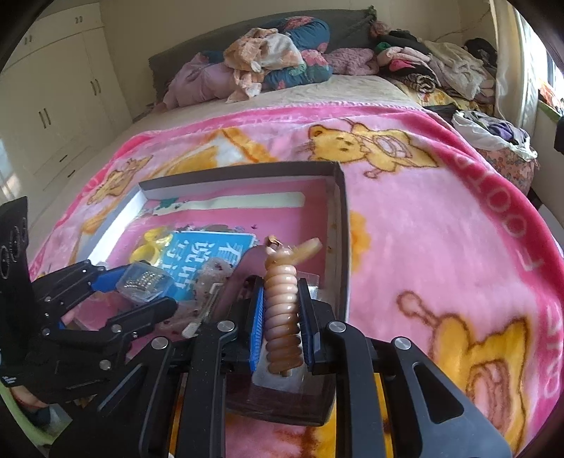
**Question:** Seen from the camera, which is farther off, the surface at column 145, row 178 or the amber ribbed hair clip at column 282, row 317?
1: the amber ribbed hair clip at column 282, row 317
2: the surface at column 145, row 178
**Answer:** 2

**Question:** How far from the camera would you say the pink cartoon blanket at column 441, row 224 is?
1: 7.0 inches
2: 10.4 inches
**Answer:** 1

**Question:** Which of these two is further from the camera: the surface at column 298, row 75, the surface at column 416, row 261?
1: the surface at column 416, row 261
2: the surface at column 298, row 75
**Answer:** 2

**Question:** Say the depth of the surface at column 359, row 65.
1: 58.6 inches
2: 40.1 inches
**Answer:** 2

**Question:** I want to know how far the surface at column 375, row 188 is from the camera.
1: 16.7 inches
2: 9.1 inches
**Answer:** 2

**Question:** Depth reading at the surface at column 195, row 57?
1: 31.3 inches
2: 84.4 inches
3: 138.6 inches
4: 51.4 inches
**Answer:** 4

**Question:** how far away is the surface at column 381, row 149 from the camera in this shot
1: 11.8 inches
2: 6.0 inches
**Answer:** 1

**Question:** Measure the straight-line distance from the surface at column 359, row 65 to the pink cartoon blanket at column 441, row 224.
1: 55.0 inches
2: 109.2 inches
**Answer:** 1

